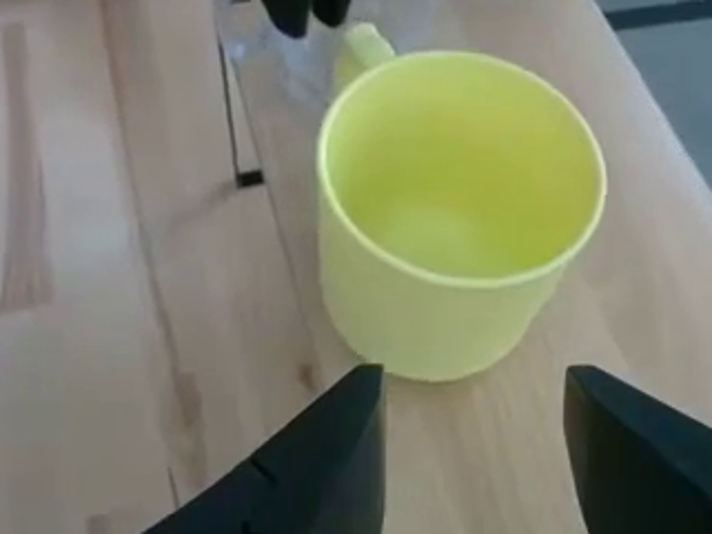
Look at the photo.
- Distance from the jaw tips to the yellow mug along the approach axis? I need it in inches. Use a full sentence.
- Depth-wise, along the approach, the yellow mug lies in front of the fingers by 6.3 inches.
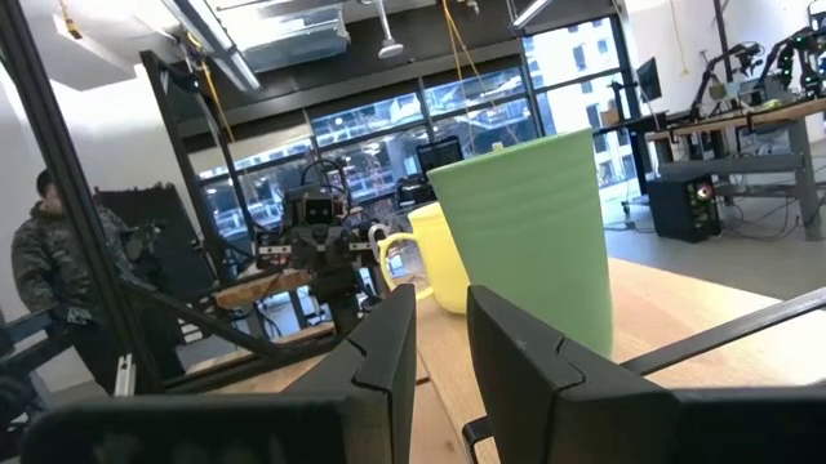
- Distance from the jaw tips to the yellow mug along the approach axis? I need it in inches. Use a full sentence.
- Depth-wise, along the approach, the yellow mug lies in front of the fingers by 8.2 inches.
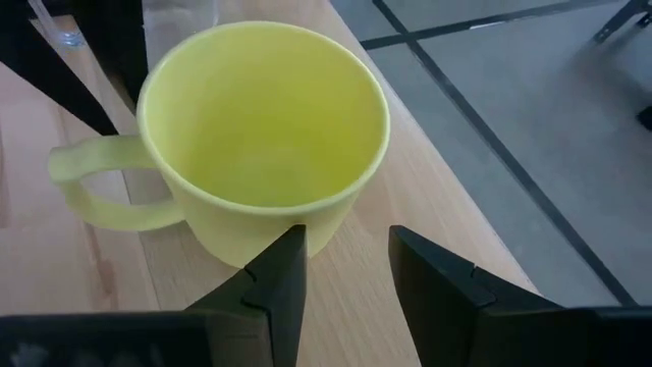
- Distance from the jaw tips to the yellow mug along the approach axis? I need it in inches. Use a full sentence.
- Depth-wise, along the approach, the yellow mug lies in front of the fingers by 3.0 inches.
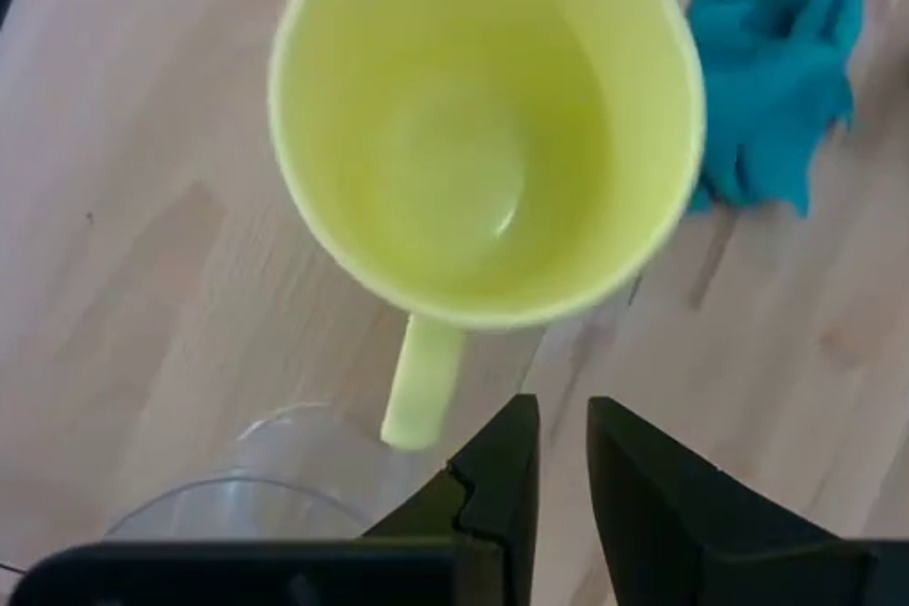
- Distance from the jaw tips to the yellow mug along the approach axis? I need it in inches. Use a full sentence.
- Depth-wise, along the approach, the yellow mug lies in front of the fingers by 2.3 inches.
